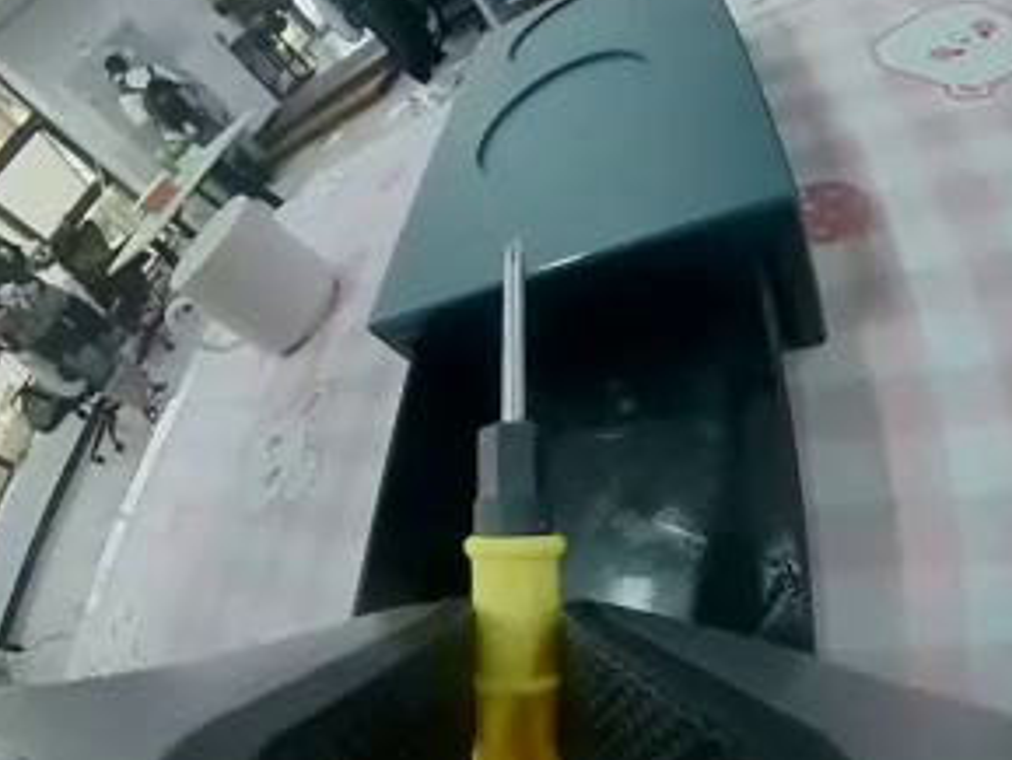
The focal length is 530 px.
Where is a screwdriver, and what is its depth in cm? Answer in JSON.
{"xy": [513, 733], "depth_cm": 8.8}
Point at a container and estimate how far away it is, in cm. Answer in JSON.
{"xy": [628, 471], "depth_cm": 17.3}
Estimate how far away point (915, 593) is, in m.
0.11
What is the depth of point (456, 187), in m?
0.21
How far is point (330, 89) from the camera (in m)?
4.02
